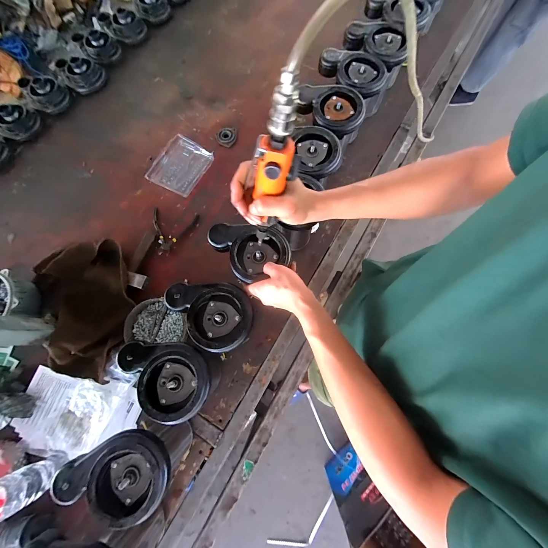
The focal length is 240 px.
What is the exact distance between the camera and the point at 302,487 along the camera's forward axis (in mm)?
1162

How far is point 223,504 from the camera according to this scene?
0.507m

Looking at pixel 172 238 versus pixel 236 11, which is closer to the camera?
pixel 172 238

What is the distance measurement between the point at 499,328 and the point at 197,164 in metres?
0.785

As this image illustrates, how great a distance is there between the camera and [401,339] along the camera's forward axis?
30.7cm

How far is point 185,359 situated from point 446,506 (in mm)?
373

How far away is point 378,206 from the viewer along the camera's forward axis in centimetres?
36.2

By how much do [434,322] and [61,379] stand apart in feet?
2.565

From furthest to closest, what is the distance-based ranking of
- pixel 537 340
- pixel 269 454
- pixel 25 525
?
pixel 269 454 > pixel 25 525 > pixel 537 340

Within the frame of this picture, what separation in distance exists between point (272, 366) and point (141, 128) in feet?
2.744

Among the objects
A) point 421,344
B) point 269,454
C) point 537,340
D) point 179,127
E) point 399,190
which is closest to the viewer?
point 537,340

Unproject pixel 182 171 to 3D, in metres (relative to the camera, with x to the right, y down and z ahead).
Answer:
(-0.283, -0.319, 0.750)

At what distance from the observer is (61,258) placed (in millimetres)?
606

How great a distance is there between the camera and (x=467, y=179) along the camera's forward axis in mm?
331

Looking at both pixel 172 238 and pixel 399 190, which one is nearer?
pixel 399 190

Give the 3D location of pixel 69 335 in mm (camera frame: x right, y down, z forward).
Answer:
(-463, 138, 544)

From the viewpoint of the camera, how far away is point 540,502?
16.2 centimetres

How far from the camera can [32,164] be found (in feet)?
2.544

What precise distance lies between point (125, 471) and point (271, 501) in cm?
109.5

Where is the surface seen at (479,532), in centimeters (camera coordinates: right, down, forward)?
(14.7, 18.5, 17.3)

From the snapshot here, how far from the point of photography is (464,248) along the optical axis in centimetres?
26.2

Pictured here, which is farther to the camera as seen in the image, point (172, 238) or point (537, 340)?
point (172, 238)

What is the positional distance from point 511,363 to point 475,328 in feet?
0.133
